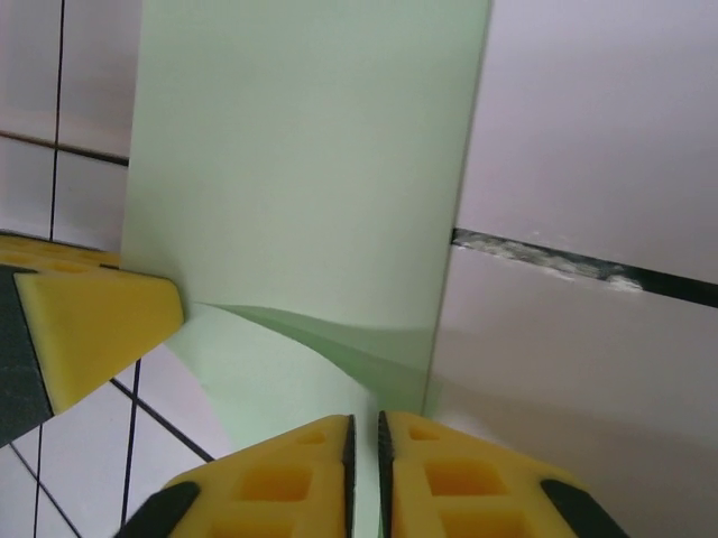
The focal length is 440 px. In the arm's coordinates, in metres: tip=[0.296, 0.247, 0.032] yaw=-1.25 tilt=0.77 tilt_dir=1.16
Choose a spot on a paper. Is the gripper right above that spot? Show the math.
Paper: pixel (267, 386)
Spot straight below the gripper: (418, 412)
Gap right in the image ~ -0.052 m
Gap up in the image ~ 0.001 m
Image right, in the arm's axes = (cos(yaw), sin(yaw)) = (cos(-1.25), sin(-1.25)) = (0.315, -0.949)
Image up, in the arm's axes = (-sin(yaw), cos(yaw)) = (0.949, 0.315)
Move = gap right * image right + gap up * image up = -0.052 * (0.315, -0.949) + 0.001 * (0.949, 0.315) = (-0.015, 0.050) m
Target = tip + move = (0.296, 0.247) + (-0.015, 0.050) = (0.281, 0.297) m
Distance to move = sqrt((-0.015)**2 + 0.050**2) = 0.052 m
Lined up (within 0.02 m)? 0.052 >= 0.02, so no
